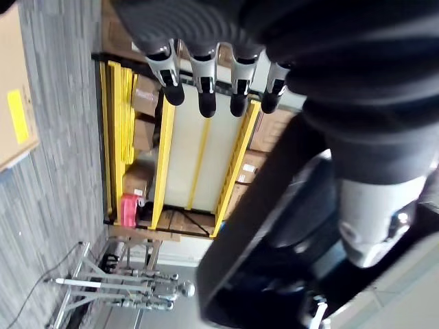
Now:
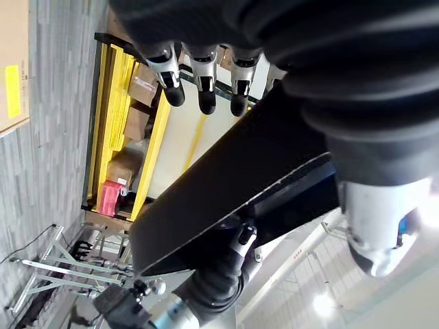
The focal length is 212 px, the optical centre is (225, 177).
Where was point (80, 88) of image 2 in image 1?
[85, 108]
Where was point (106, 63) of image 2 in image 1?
[106, 81]
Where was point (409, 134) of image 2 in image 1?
on the gripper
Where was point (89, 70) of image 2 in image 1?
[91, 90]
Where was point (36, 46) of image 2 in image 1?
[37, 74]
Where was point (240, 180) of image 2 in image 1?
moved
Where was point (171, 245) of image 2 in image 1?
moved
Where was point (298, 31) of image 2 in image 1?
on the gripper
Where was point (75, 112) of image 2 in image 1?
[84, 132]
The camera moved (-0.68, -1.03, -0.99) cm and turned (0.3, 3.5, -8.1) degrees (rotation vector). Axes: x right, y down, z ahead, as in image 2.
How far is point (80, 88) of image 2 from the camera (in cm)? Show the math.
Match in image 1: (85, 108)
Lens distortion: small
Corrected for the turn = (85, 108) rotated by (-0.3, -3.5, 8.1) degrees = (78, 86)
Disparity in x = 78 - 80 = -2 px, too small to triangulate
Estimated depth ≈ 154.2 cm
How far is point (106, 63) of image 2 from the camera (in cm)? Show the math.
Match in image 1: (106, 81)
Lens distortion: small
Corrected for the turn = (106, 81) rotated by (-0.3, -3.5, 8.1) degrees = (104, 62)
Disparity in x = 104 - 106 = -2 px, too small to triangulate
Estimated depth ≈ 164.3 cm
